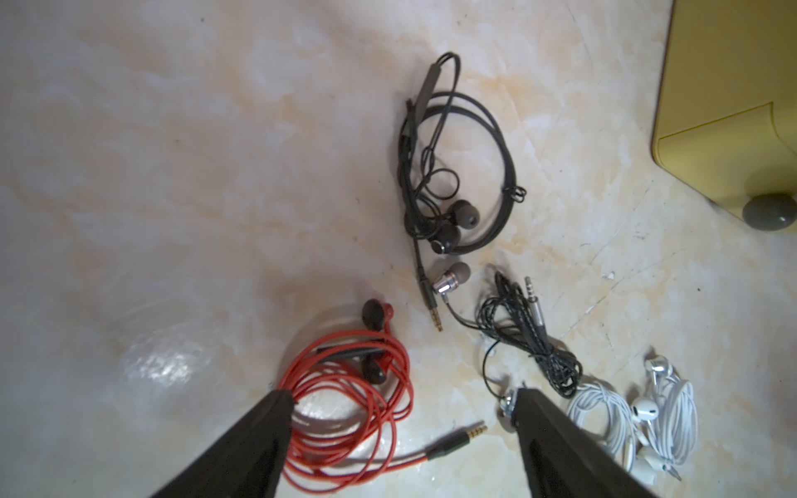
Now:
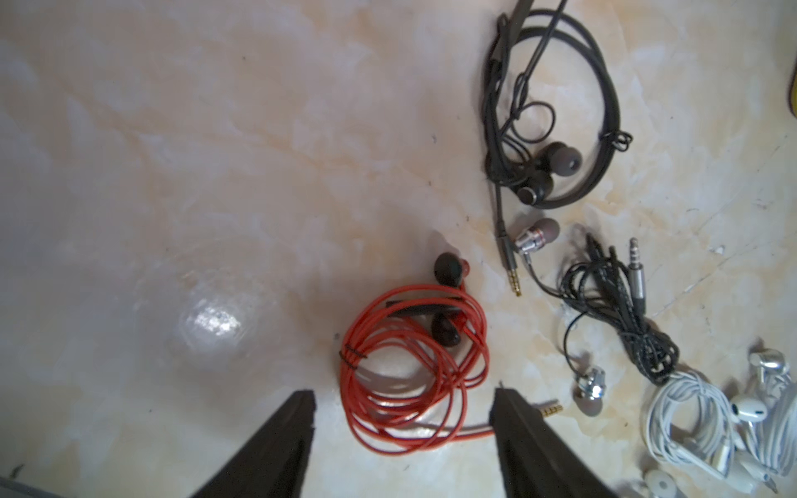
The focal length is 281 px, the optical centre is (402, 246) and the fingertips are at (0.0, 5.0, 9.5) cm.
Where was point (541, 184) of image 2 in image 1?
[448, 236]
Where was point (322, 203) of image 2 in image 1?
[254, 264]
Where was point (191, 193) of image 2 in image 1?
[123, 264]
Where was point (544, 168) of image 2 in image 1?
[452, 222]
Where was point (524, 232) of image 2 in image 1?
[441, 275]
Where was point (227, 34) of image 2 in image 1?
[159, 120]
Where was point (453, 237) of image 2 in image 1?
[379, 284]
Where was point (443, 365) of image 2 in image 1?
[374, 402]
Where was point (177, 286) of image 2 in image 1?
[109, 353]
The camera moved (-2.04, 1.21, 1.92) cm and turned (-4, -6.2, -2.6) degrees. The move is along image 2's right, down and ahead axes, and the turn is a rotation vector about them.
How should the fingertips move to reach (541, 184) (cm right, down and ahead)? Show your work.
Match in image 1: (448, 236)
Lens distortion: small
With the camera's turn undone = (448, 236) rotated by (4, 6.2, 2.6) degrees = (481, 219)
Shift in x = 481 - 541 = -60 px
Pixels from centre = 481 - 402 = 79 px
Depth = (focal length * move right - pixels from centre * move ahead) / shift = (281 * (-2.04) - 79 * 1.92) / (-60) = (-573.24 - 151.68) / (-60) = -724.92 / (-60) = 12.1 cm
Right of the camera: about 6.0 cm
Down from the camera: about -2.5 cm
From the fingertips = (right, down, depth) - fingertips = (6.0, -2.5, 12.1) - (0.0, 5.0, 9.5) = (6.0, -7.5, 2.6) cm
Between the fingers? no
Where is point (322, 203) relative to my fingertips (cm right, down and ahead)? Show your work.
Match in image 1: (254, 264)
Lens distortion: small, but non-square pixels can throw off triangulation
Depth by eye: about 11.6 cm
Right of the camera: about -3.3 cm
Down from the camera: about -1.6 cm
From the fingertips = (right, down, depth) - fingertips = (-3.3, -1.6, 11.6) - (0.0, 5.0, 9.5) = (-3.3, -6.6, 2.1) cm
Between the fingers? no
